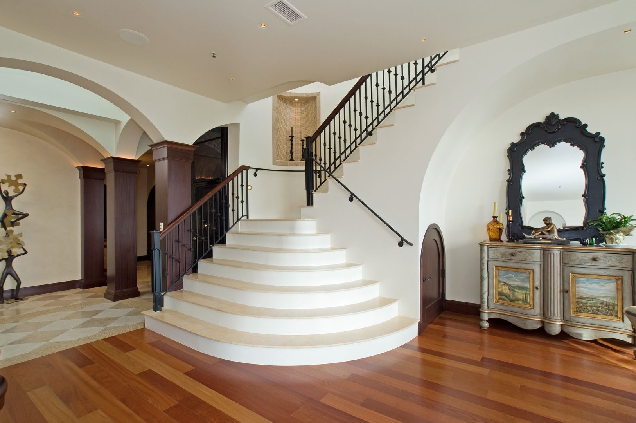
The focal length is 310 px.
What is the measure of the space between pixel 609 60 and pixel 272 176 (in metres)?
4.68

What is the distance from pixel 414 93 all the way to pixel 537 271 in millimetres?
2360

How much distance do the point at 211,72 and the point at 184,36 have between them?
2.69 feet

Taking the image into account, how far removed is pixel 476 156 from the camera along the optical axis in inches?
163

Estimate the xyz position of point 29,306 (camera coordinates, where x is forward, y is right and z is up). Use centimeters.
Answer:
(498, -459, -150)

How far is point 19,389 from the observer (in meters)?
2.44

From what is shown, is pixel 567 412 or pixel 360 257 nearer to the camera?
pixel 567 412

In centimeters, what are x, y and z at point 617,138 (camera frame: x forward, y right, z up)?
(337, 322, 79)

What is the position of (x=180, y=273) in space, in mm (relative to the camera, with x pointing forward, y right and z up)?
(4426, -1943, -876)

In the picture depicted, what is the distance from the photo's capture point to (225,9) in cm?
267

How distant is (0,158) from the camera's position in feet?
18.0

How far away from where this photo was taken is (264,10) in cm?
269

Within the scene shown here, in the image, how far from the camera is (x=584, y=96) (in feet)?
11.5

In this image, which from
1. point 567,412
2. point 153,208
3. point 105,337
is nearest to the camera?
point 567,412

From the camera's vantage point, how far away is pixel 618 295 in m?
2.94

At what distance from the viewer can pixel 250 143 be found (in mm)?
5500

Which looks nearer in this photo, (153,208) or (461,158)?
(461,158)

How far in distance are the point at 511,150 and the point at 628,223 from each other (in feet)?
4.45

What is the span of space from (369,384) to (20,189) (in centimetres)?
666

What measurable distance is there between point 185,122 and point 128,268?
109 inches

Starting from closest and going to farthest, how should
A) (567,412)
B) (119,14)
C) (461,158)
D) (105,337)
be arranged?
1. (567,412)
2. (119,14)
3. (105,337)
4. (461,158)

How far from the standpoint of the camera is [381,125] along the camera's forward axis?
12.7 feet
